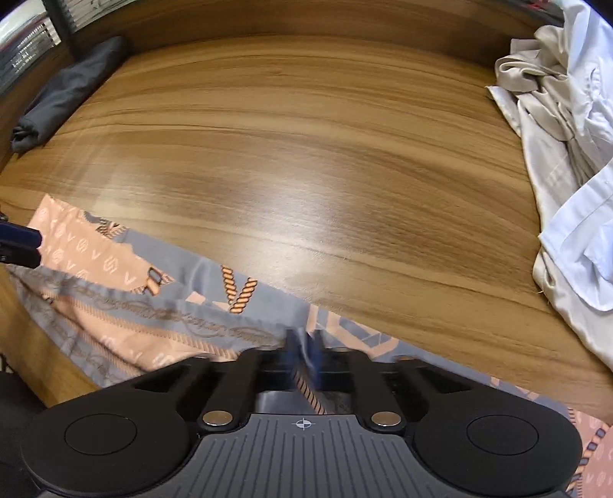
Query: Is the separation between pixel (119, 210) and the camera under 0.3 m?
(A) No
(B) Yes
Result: (B) Yes
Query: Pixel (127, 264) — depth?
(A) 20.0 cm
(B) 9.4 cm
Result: (A) 20.0 cm
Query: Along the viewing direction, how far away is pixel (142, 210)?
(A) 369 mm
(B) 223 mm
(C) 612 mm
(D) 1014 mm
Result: (B) 223 mm
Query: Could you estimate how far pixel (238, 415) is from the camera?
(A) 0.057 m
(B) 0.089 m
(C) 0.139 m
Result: (A) 0.057 m
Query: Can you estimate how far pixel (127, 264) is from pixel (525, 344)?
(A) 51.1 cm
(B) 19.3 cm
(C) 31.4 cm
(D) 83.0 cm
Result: (C) 31.4 cm
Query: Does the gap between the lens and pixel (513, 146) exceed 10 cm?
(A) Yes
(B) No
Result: (A) Yes
